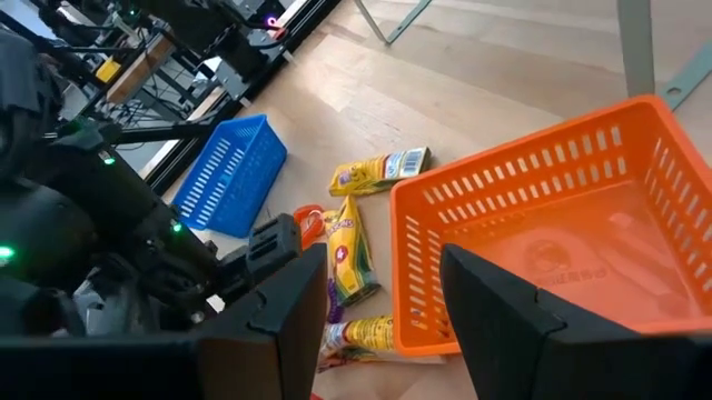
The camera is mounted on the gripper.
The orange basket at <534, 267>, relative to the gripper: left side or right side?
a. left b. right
b
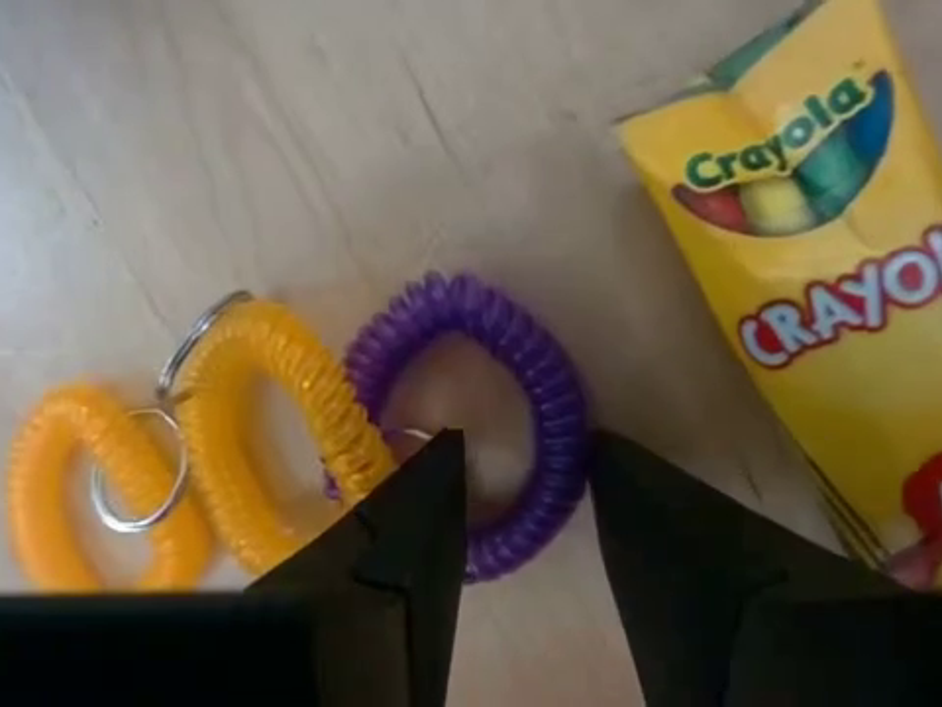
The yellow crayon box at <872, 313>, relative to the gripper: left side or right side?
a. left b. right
b
